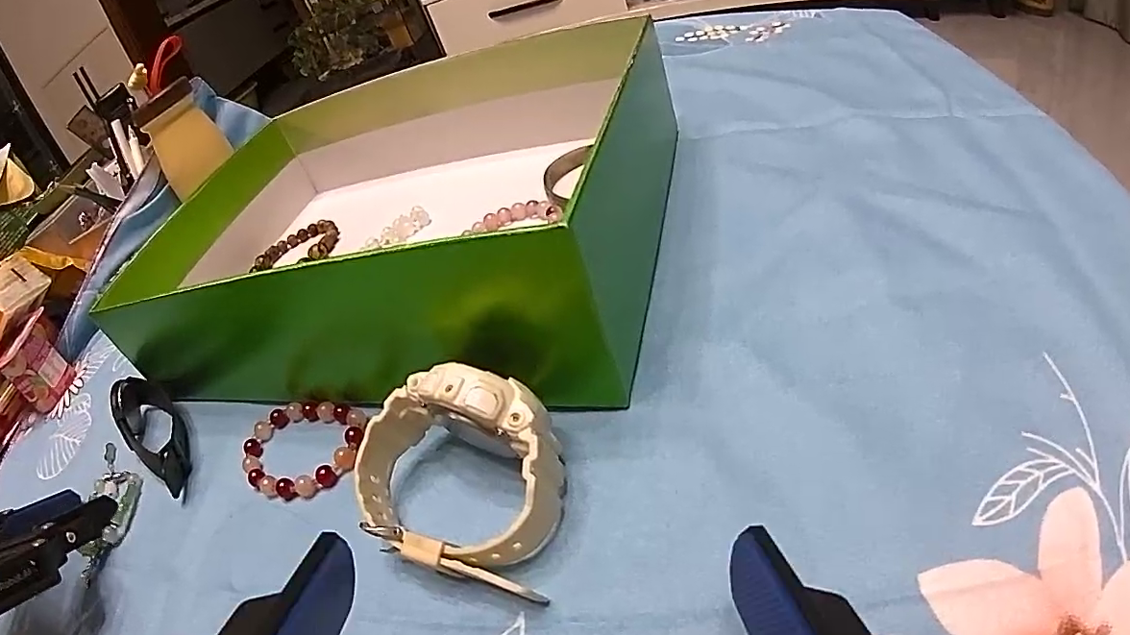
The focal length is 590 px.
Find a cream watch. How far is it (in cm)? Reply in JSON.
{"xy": [488, 409], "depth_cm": 16.5}
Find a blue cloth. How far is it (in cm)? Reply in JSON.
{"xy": [899, 275], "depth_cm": 19.6}
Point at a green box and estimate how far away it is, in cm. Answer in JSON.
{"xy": [542, 305], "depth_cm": 16.6}
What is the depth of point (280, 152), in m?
0.375
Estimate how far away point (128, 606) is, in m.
0.202
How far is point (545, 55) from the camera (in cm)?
29.6
